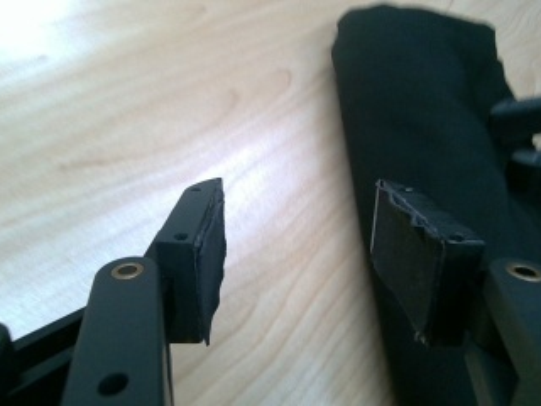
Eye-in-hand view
Which would the camera see as farther away: the spot at pixel (416, 105) or the spot at pixel (83, 151)? Reply in plain English.
=> Probably the spot at pixel (416, 105).
For this image, determine the depth of the cloth at (420, 110). Reply in plain English.
=> Roughly 197 millimetres from the viewpoint.
For the spot at pixel (469, 163) and the spot at pixel (311, 112), whose distance to the camera is larger? Reply in plain English.
=> The spot at pixel (311, 112) is more distant.
In this image, is the spot at pixel (540, 208) over 100 millimetres away from the camera?
=> Yes.
camera to the spot at pixel (122, 85) distance pls
Reply in plain English.
=> Maybe 183 millimetres.
How far from the camera would you say the spot at pixel (475, 122) is? Reply in plain English.
=> 205 millimetres from the camera.
